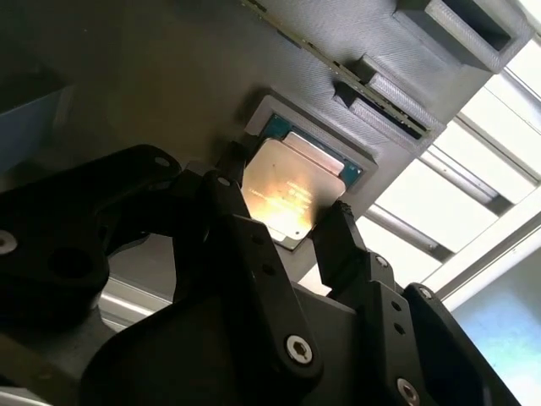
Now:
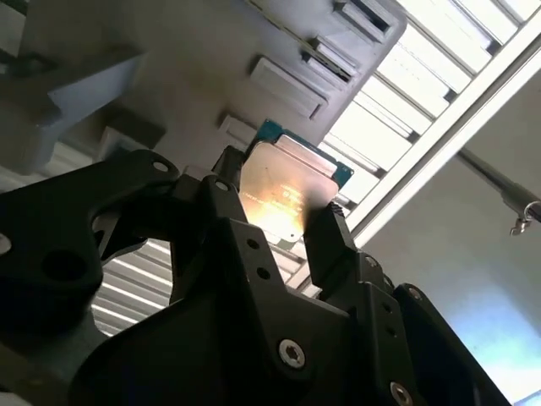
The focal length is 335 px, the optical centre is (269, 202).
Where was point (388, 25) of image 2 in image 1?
[509, 38]
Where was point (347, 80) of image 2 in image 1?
[419, 137]
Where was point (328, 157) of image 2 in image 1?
moved
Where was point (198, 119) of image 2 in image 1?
hidden
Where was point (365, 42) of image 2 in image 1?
[447, 66]
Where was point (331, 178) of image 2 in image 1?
moved
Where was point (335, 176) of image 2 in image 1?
moved
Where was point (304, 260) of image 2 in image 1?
hidden
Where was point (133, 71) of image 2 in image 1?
[50, 119]
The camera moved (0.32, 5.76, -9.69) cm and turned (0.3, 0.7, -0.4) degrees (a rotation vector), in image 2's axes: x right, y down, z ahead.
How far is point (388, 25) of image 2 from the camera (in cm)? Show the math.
Match in image 1: (509, 38)
Lens distortion: small
With the camera's turn undone = (509, 38) rotated by (-0.3, -0.7, 0.4) degrees = (503, 43)
Shift in x = 503 - 388 = 115 px
Pixels from centre = 503 - 269 = 234 px
Depth = (focal length · move right - pixels from centre · move ahead) / shift = (335 · 0.32 - 234 · (-9.69)) / 115 = (107.2 - (-2267.46)) / 115 = 2374.66 / 115 = 20.6 cm
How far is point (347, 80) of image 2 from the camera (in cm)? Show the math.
Match in image 1: (419, 137)
Lens distortion: small
With the camera's turn undone = (419, 137) rotated by (-0.3, -0.7, 0.4) degrees = (414, 140)
Shift in x = 414 - 347 = 67 px
Pixels from centre = 414 - 269 = 145 px
Depth = (focal length · move right - pixels from centre · move ahead) / shift = (335 · 0.32 - 145 · (-9.69)) / 67 = (107.2 - (-1405.05)) / 67 = 1512.25 / 67 = 22.6 cm
